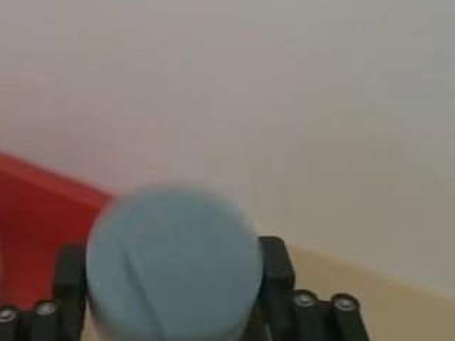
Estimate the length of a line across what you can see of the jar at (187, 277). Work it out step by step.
Real span ~ 5.0 cm
Opposite edges: (86, 277), (261, 277)
Span in the image = 261 - 86 = 175 px
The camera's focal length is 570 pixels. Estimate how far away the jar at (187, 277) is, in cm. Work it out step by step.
Distance = focal length * real span / span in the image = 570 * 5.0 / 175 = 16.3 cm
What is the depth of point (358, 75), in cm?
26.9
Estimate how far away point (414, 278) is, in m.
0.31
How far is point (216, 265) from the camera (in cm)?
16.0
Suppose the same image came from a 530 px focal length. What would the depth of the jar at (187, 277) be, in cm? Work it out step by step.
Distance = focal length * real span / span in the image = 530 * 5.0 / 175 = 15.1 cm
